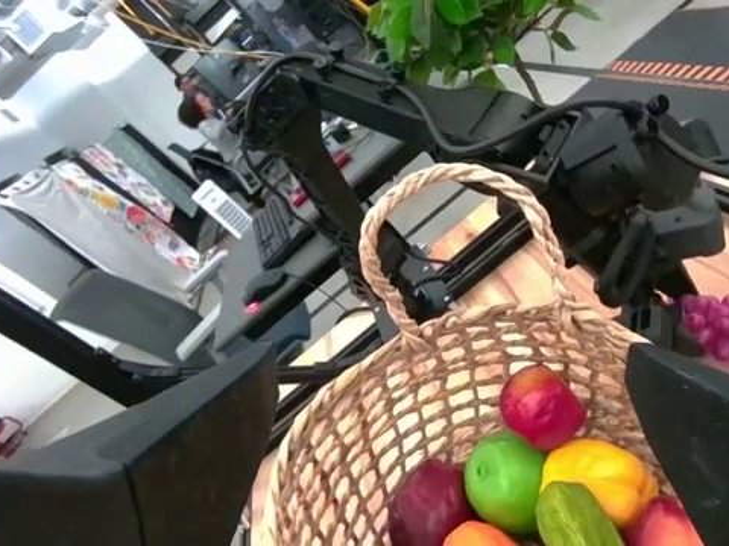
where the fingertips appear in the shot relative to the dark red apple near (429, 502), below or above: above
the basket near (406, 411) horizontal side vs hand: left
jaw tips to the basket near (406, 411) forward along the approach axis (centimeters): 26.2
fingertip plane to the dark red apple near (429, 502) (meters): 0.213
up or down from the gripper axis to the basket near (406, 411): down
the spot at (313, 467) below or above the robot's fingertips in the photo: below
